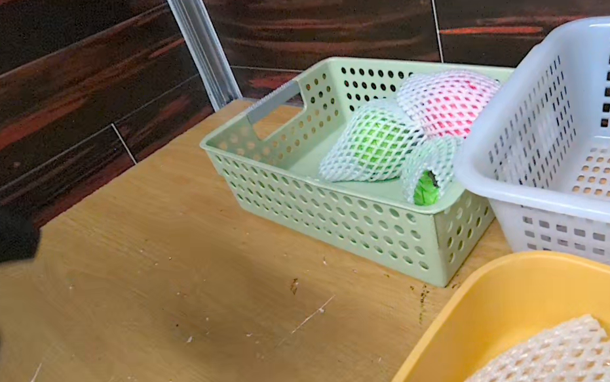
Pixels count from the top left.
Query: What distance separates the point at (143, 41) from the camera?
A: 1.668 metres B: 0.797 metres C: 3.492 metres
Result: B
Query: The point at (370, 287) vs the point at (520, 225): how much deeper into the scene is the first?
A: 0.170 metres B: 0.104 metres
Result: B
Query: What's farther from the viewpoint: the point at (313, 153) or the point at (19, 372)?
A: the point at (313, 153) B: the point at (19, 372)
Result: A
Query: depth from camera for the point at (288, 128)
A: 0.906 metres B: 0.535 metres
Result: B
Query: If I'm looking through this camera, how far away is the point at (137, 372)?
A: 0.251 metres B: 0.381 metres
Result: B
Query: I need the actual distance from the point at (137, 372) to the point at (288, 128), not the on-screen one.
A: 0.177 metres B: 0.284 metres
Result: B
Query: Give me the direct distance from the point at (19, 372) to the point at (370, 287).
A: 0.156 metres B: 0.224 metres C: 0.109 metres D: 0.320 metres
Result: D
